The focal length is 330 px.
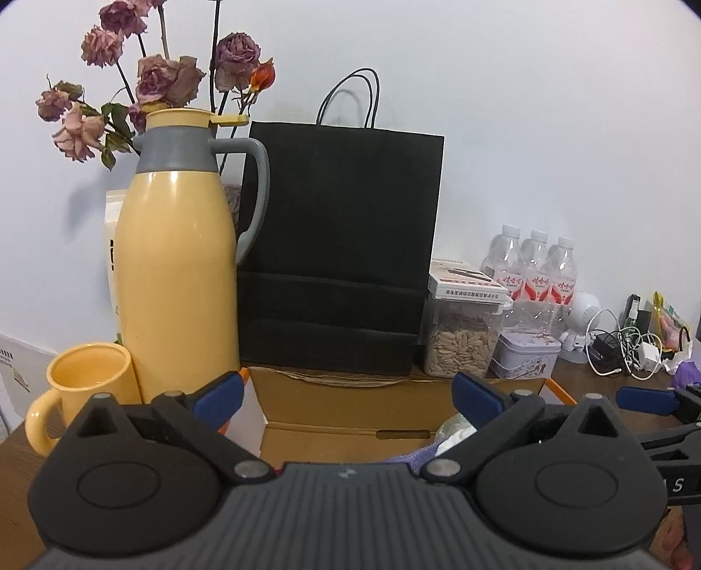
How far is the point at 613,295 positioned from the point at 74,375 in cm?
94.1

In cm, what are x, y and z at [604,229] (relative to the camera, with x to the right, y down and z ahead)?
(53.6, -13.2, 52.0)

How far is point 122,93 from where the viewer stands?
0.424m

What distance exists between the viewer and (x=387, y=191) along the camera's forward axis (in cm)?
39.4

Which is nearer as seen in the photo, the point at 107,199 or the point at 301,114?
the point at 107,199

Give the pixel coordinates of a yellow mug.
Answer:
[88, 386]

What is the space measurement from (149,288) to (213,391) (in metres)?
0.207

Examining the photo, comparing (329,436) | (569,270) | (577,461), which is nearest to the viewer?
(577,461)

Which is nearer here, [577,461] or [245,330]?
[577,461]

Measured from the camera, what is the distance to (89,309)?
544mm

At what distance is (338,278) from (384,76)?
34.0 centimetres

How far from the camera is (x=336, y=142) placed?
0.384 metres

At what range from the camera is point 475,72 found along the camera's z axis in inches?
17.34

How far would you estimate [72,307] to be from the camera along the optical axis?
541 millimetres

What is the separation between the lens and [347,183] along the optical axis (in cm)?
39.5

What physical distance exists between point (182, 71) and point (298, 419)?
15.58 inches

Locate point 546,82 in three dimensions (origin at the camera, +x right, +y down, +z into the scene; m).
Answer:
(0.375, -0.399, 0.438)

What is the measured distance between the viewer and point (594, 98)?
0.440 metres
